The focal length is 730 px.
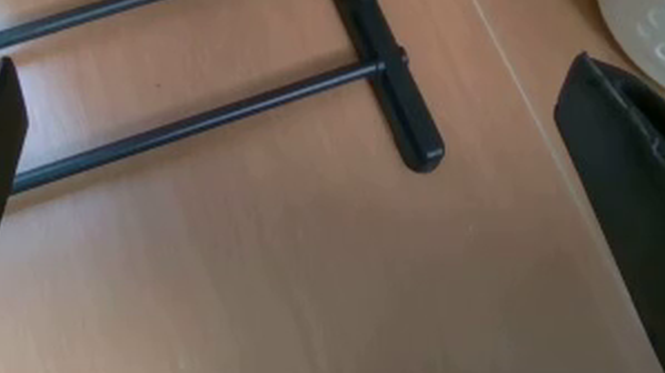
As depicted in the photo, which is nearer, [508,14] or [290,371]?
[290,371]

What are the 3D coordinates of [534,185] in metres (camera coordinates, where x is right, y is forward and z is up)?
(0.209, 0.806, 0.004)

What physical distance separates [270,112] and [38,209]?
26.4 cm

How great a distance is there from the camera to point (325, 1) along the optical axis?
829 millimetres

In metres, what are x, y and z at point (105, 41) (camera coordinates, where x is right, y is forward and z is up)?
(-0.257, 0.782, 0.163)

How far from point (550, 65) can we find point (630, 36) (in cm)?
8.6

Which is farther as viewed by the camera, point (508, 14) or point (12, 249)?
point (508, 14)

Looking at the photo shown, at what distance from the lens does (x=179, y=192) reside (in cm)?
74.9

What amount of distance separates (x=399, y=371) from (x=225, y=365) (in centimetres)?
16.7

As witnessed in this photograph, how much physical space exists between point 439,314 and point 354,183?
0.155 metres

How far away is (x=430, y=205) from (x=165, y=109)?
299 millimetres

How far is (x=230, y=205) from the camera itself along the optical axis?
75.3cm

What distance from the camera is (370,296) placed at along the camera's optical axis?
2.458 feet

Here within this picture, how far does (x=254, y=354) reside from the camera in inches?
28.25

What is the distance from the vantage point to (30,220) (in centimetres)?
72.0

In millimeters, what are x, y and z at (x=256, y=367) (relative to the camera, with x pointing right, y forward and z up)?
(-76, 715, -173)

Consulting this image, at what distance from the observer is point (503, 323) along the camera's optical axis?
0.761 meters

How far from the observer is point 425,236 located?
0.774 meters

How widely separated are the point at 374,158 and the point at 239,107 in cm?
15.5

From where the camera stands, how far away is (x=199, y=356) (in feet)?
2.326
